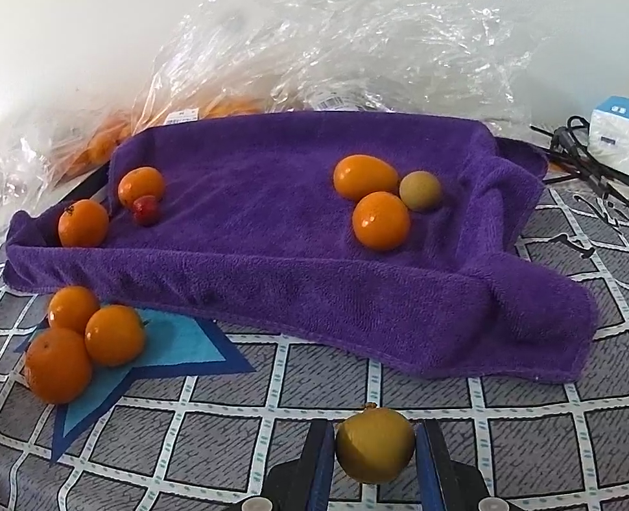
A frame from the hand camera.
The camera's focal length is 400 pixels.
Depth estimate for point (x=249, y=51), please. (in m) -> 0.419 meters
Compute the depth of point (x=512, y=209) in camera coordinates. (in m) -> 0.203 meters
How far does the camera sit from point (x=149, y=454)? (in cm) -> 14.4 centimeters
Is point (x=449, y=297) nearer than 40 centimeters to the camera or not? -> Yes
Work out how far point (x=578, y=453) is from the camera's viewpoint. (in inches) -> 4.4 inches
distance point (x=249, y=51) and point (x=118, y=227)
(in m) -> 0.258 meters
